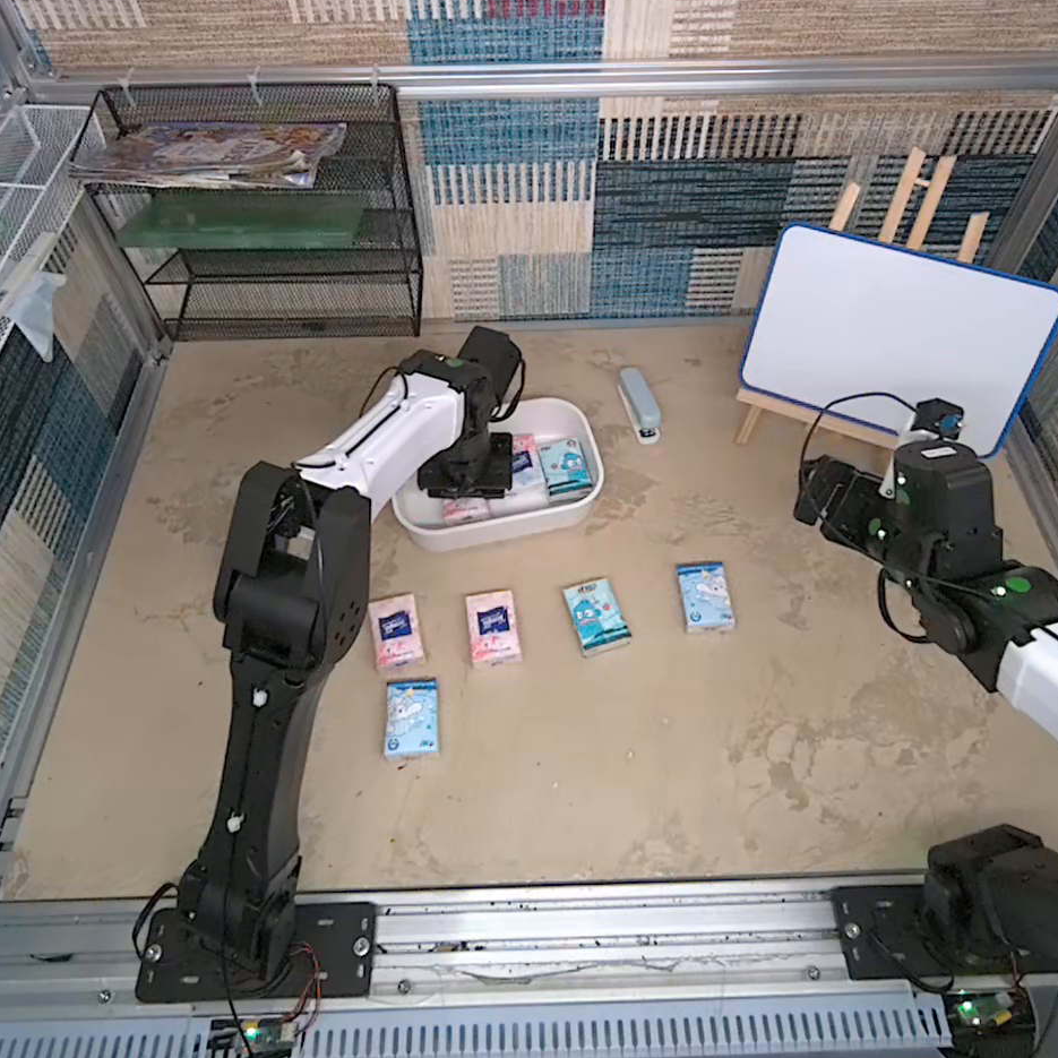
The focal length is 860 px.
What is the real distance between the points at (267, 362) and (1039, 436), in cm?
104.2
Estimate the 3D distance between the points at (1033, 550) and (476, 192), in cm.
80.2
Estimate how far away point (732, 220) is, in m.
1.149
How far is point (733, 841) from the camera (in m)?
0.806
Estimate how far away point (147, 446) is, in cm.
110.7
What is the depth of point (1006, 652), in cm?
55.8
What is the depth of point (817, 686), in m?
0.895
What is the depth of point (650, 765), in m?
0.850
